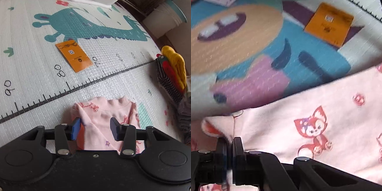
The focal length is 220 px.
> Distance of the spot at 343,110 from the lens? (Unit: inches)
9.2 in
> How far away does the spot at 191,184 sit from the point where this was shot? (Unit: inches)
2.6 in
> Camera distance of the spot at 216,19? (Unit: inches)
11.6 in
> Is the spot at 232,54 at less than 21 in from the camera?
yes
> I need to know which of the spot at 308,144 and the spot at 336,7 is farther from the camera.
the spot at 336,7
